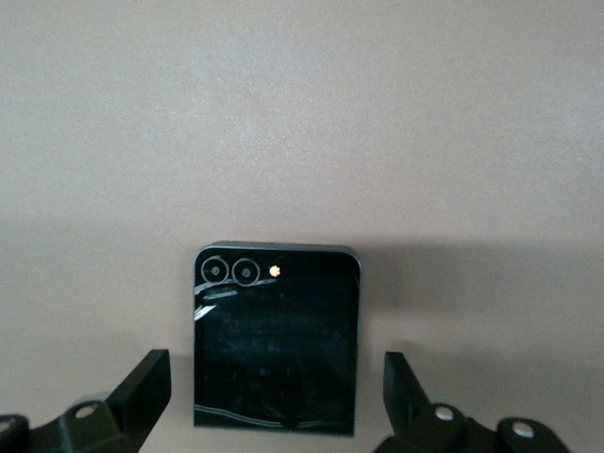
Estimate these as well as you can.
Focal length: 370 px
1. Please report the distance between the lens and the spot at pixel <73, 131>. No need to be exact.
About 170 mm
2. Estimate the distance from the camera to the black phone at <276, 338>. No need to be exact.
About 155 mm
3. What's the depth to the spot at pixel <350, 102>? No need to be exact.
About 160 mm
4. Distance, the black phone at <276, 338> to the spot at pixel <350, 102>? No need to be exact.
About 107 mm
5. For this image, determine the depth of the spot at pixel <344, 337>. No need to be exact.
About 154 mm
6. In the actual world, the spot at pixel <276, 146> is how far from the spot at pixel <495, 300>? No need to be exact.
About 121 mm
